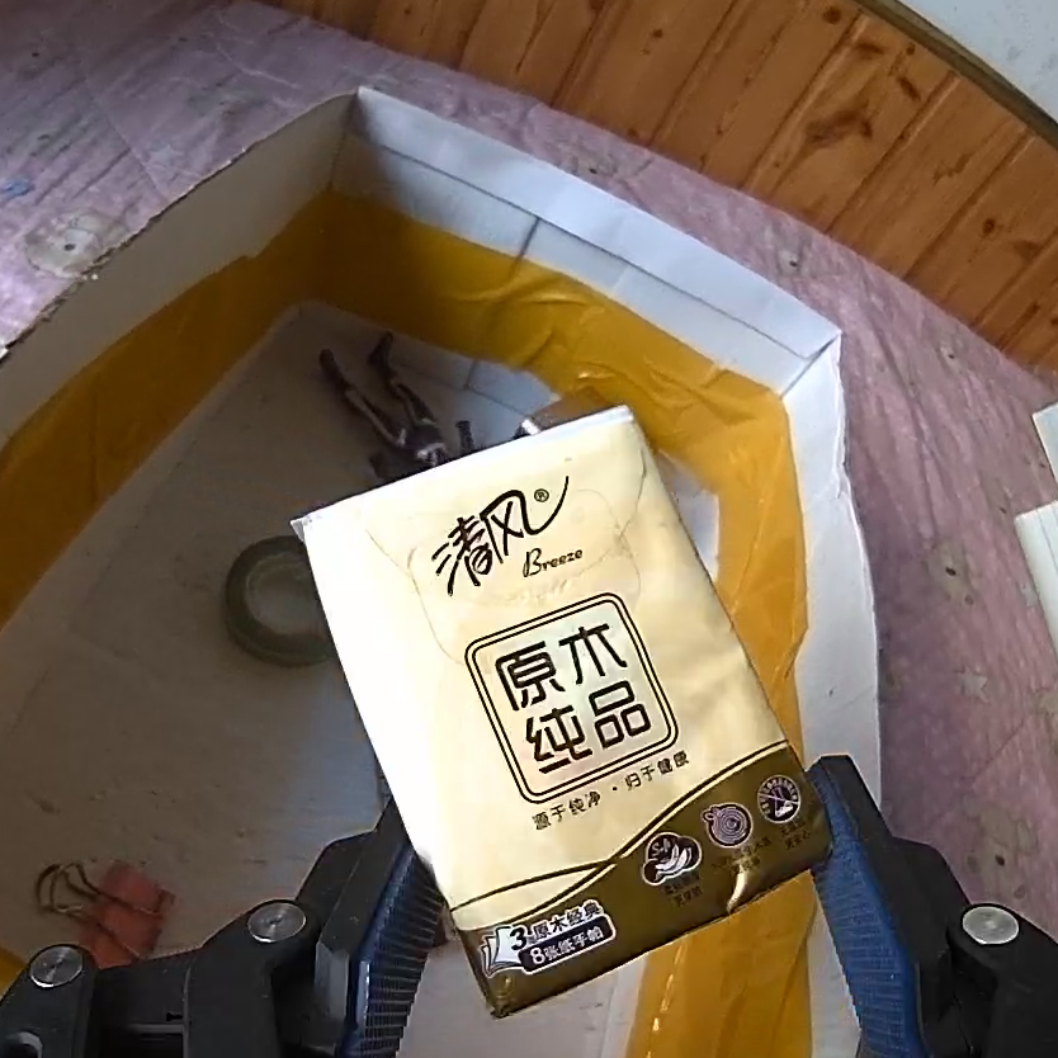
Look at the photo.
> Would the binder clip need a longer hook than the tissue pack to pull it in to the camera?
yes
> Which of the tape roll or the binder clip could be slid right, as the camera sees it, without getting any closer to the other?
the tape roll
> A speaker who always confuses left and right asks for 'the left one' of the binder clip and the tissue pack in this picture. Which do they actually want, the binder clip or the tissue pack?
the tissue pack
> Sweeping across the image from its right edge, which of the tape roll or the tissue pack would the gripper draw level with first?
the tissue pack
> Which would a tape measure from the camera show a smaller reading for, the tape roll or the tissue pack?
the tissue pack
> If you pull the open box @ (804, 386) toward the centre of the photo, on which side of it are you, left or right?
left
